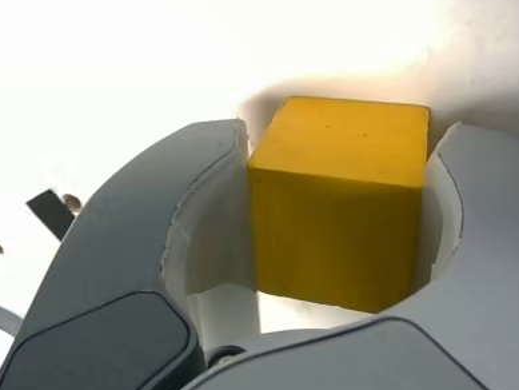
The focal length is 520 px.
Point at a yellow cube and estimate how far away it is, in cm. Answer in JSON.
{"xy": [338, 213], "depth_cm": 11.3}
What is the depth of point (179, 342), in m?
0.068
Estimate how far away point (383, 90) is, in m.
0.143
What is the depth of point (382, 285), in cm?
11.8
